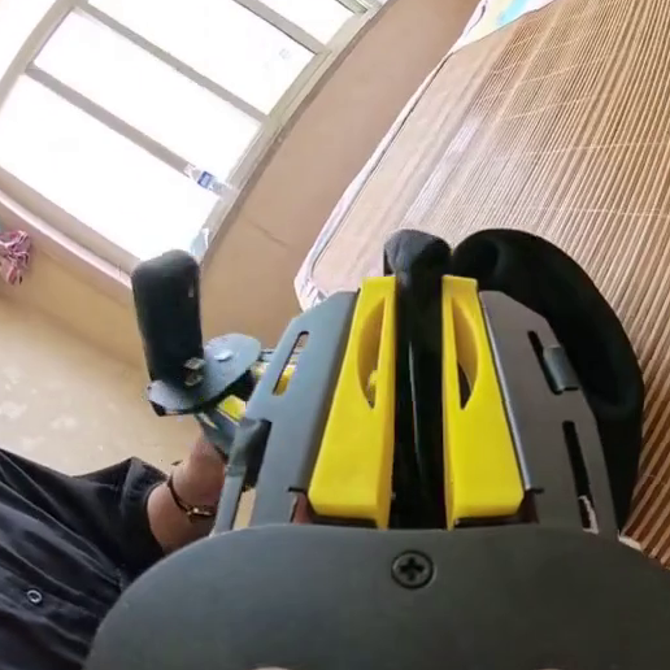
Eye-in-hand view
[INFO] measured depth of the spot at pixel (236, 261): 5.3 feet
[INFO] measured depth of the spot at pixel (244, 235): 5.2 feet
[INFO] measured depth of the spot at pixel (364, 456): 0.2 feet
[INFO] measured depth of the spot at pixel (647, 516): 0.5 feet
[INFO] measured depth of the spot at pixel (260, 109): 5.1 feet
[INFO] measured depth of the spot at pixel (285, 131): 4.8 feet
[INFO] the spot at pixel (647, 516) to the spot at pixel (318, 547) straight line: 0.8 feet
